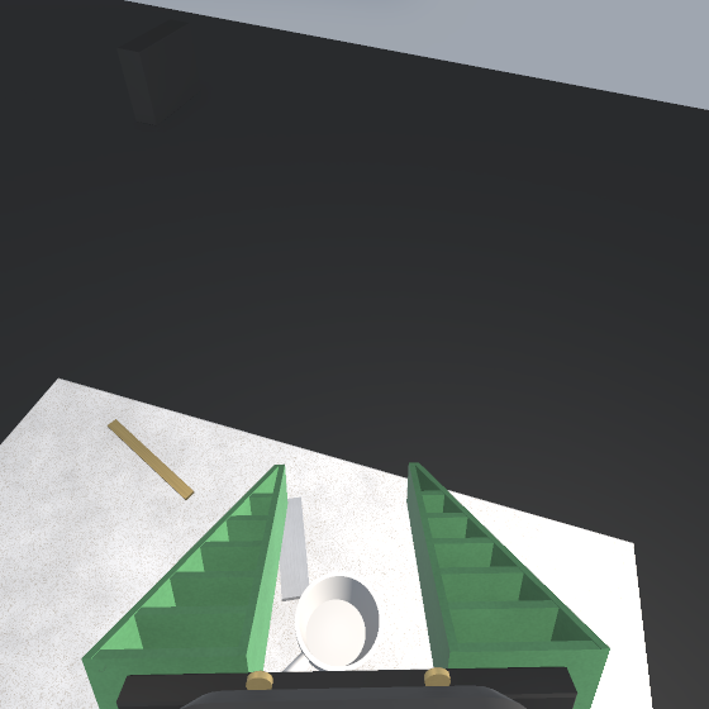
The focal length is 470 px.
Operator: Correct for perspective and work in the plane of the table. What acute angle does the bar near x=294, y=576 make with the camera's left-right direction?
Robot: 81°
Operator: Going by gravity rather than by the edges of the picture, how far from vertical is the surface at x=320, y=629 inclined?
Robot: 90°
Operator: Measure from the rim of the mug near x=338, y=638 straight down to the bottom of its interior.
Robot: 66 millimetres
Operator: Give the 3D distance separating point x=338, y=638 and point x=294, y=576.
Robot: 74 millimetres
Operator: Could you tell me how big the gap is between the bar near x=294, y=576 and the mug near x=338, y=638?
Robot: 7 millimetres
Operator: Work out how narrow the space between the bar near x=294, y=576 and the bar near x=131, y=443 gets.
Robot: 99 millimetres
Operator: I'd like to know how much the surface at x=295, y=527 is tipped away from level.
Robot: 0°
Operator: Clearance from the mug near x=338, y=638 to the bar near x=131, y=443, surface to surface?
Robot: 187 millimetres
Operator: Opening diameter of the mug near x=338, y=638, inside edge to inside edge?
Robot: 73 millimetres
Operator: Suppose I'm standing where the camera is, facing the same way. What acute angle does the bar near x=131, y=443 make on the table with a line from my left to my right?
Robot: 38°
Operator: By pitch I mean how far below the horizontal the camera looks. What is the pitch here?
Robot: 50°
